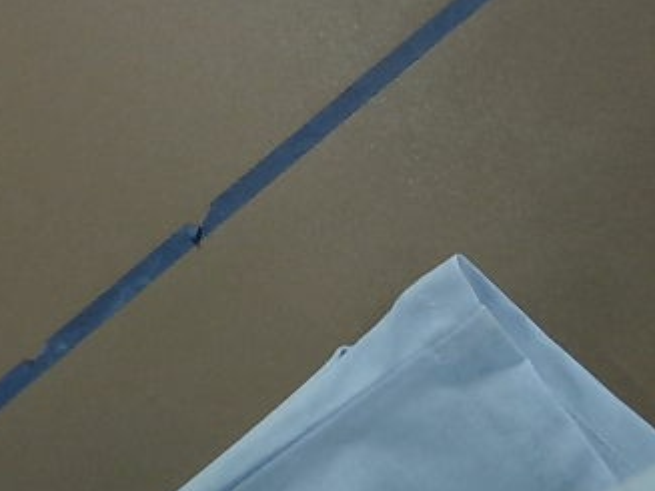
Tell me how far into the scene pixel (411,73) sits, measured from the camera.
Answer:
342 millimetres.
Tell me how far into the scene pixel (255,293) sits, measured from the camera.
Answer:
324 millimetres.
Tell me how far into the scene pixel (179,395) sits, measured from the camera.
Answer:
317 millimetres.
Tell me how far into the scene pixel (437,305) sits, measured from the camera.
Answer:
302 millimetres.
